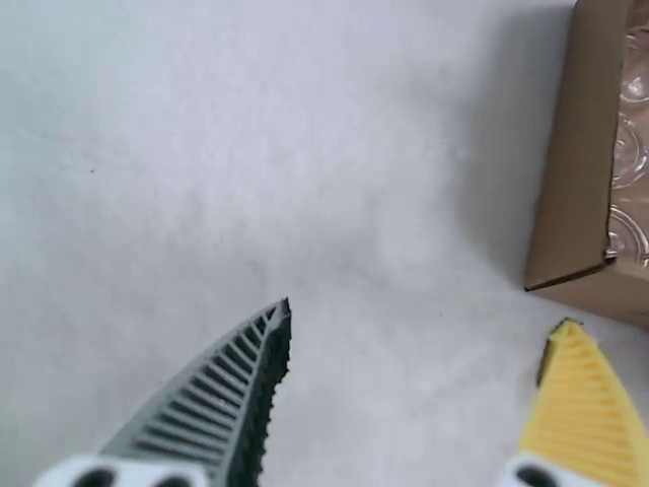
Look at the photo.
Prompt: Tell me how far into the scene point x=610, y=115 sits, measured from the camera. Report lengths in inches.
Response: 5.9 in

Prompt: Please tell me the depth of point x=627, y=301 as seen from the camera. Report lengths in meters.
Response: 0.153 m

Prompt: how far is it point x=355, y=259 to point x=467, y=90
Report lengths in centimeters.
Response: 9.7 cm

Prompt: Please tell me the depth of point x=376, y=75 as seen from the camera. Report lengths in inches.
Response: 8.4 in

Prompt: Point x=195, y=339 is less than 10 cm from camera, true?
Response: no

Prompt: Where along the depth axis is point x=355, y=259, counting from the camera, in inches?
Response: 7.3 in

